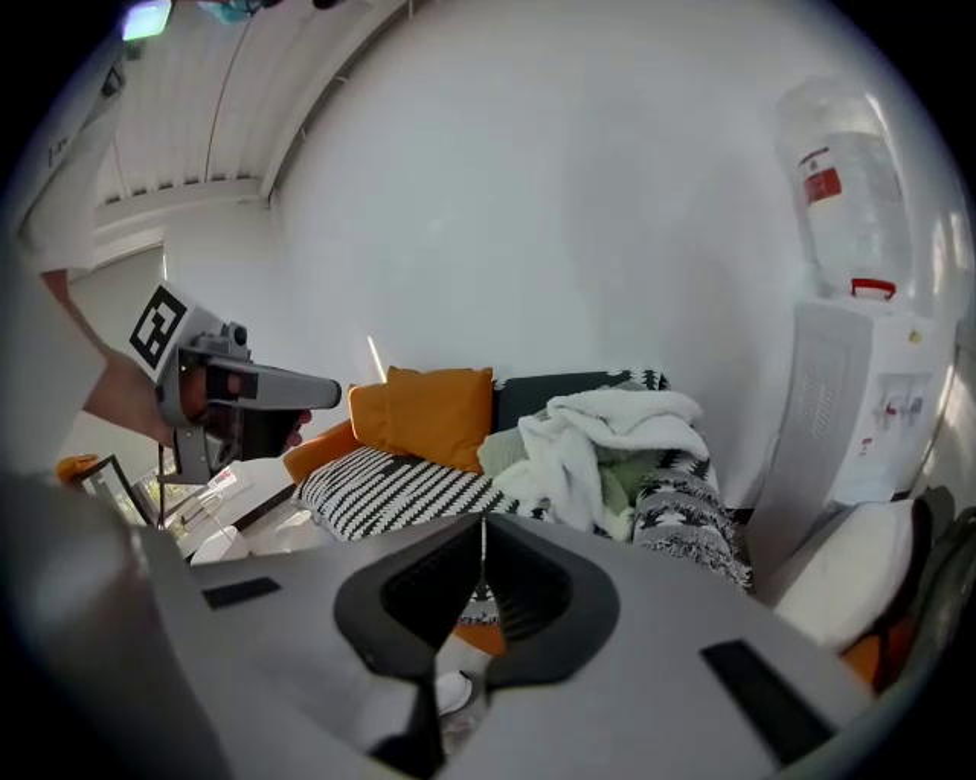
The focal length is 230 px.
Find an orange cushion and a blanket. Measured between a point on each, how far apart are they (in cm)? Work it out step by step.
Orange cushion: pixel (438, 410), depth ≈ 81.7 cm
Blanket: pixel (560, 439), depth ≈ 48.2 cm
Gap in the image plane ≈ 33.9 cm
Depth gap = 81.7 - 48.2 = 33.5 cm
Straight-line distance = √(gap in the image plane² + depth gap²) = √(33.9² + 33.5²) = 47.7 cm
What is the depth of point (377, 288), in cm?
102.6
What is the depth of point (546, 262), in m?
0.618
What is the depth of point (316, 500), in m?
0.826
